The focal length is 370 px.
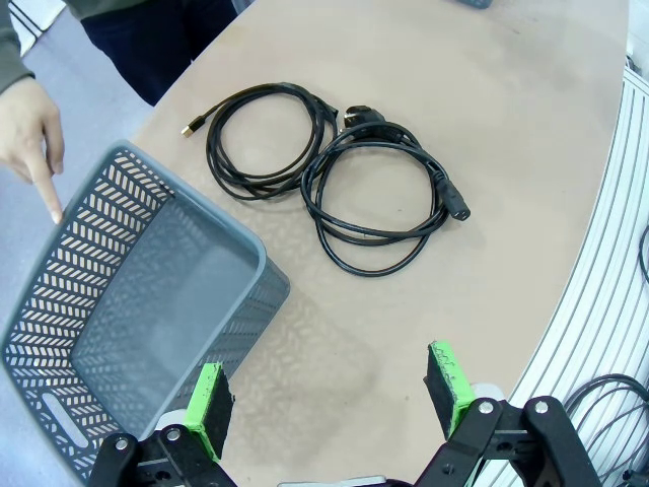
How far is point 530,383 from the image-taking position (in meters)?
0.33

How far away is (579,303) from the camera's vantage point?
1.111 ft

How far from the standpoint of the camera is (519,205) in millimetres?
373

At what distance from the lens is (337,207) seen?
40.4 centimetres

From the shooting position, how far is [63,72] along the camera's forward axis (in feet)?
5.54

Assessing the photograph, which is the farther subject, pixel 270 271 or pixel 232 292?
pixel 232 292

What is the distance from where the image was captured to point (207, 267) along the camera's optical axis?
408mm

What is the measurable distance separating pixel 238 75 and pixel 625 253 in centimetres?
56.5

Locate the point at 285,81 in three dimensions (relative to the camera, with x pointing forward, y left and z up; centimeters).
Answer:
(45.6, 5.2, 22.3)

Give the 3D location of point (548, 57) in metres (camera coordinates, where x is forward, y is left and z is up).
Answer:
(0.412, -0.325, 0.278)

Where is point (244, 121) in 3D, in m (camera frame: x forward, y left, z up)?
(0.452, 0.104, 0.166)

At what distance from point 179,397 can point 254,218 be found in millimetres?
219

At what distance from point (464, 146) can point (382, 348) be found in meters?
0.25

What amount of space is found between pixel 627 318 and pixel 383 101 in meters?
0.40

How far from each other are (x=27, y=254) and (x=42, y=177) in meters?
1.70

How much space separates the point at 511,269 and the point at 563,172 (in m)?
0.14

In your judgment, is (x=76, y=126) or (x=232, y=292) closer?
(x=232, y=292)

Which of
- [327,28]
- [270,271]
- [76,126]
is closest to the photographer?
[270,271]

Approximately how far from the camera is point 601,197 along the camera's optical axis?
1.178 feet

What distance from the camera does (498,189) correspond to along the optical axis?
381 millimetres

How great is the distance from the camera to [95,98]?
1.57 metres

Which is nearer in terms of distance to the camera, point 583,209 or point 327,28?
point 583,209

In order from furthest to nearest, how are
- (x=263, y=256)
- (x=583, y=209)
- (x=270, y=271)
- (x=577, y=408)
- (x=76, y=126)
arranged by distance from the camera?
(x=76, y=126)
(x=583, y=209)
(x=577, y=408)
(x=270, y=271)
(x=263, y=256)
